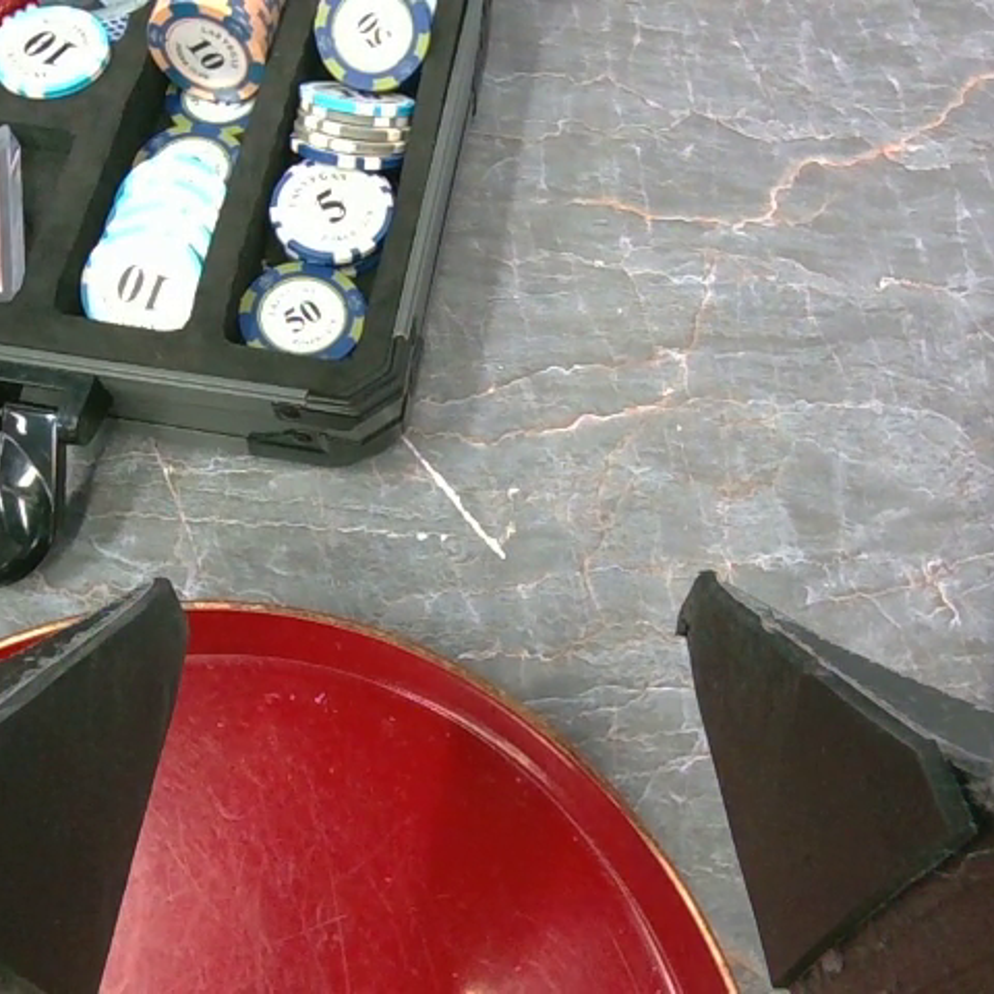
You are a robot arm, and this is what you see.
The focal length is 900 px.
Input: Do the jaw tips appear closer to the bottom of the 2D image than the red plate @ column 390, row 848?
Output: No.
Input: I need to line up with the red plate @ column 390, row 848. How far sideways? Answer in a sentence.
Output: Laterally, the red plate @ column 390, row 848 lies away from the gripper tips by 1.4 centimeters to the left.
